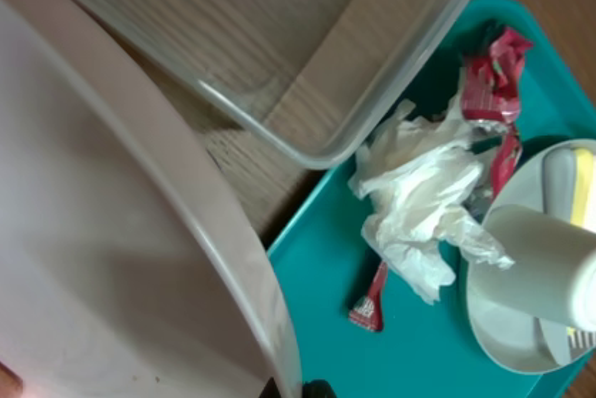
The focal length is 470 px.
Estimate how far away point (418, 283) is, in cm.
24.8
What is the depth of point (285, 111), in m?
0.276
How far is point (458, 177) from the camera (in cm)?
25.8
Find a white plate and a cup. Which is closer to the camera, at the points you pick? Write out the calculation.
White plate: at (506, 330), depth ≈ 37.1 cm
Cup: at (571, 281), depth ≈ 26.9 cm
Comparison: 26.9 < 37.1
Closer: cup
